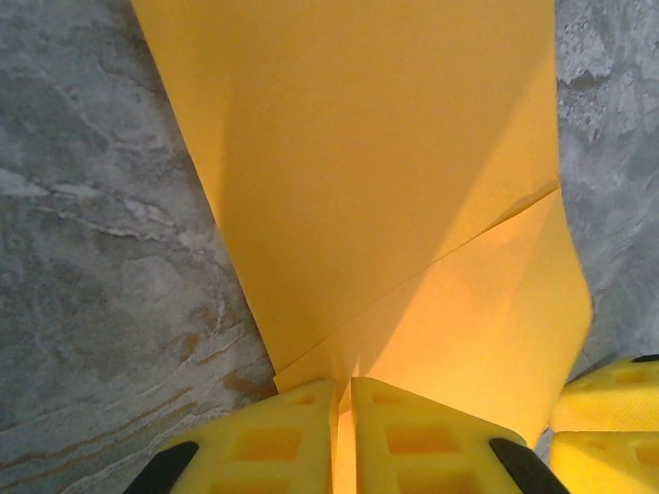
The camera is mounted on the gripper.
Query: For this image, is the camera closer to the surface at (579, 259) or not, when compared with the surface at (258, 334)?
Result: No
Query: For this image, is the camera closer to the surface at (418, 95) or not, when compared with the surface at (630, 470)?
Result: Yes
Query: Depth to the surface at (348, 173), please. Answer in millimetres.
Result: 81mm
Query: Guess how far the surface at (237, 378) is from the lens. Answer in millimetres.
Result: 80mm
